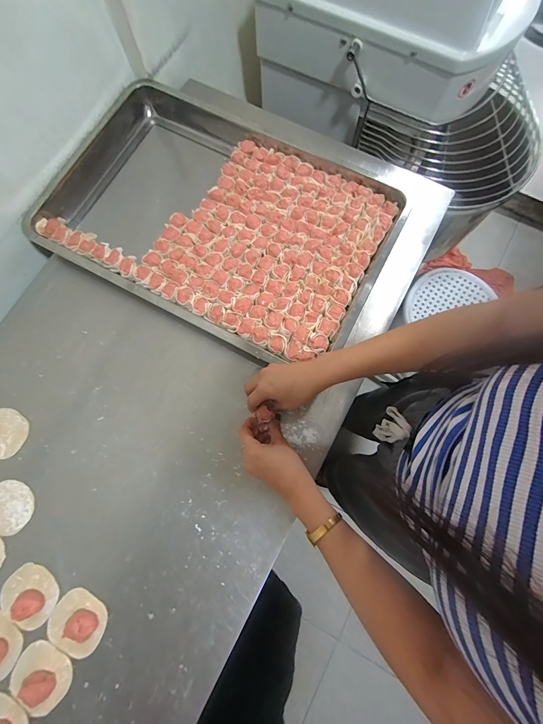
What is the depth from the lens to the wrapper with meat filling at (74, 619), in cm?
43.3
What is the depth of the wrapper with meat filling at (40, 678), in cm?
42.0
